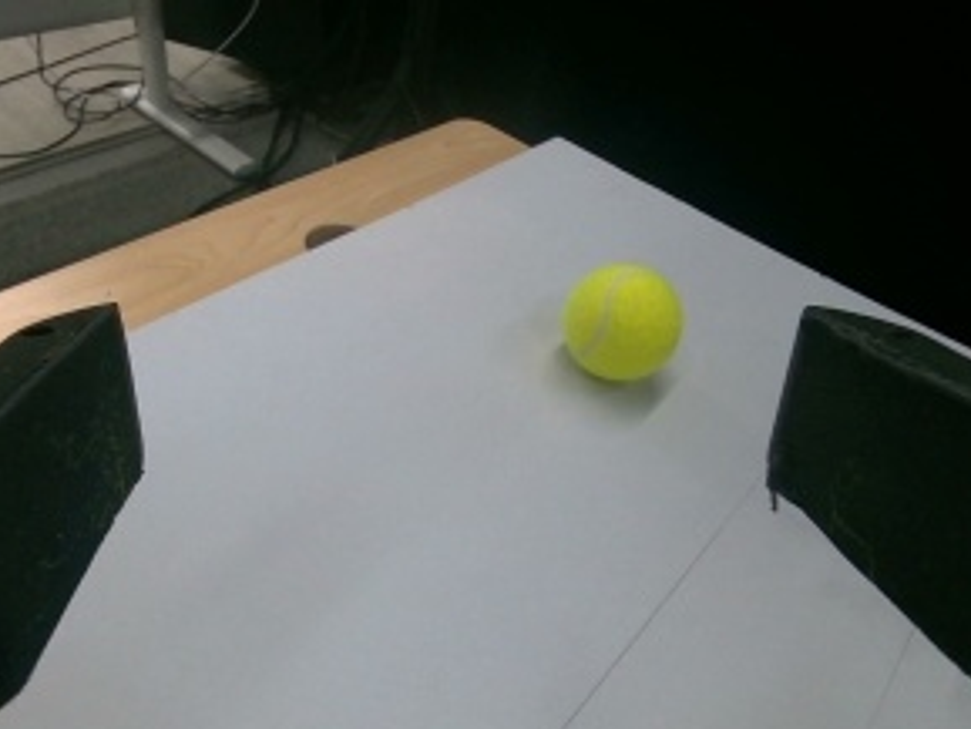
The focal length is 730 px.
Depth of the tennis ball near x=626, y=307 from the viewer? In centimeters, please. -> 39.0 cm
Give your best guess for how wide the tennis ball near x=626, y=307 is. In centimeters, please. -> 6.3 cm
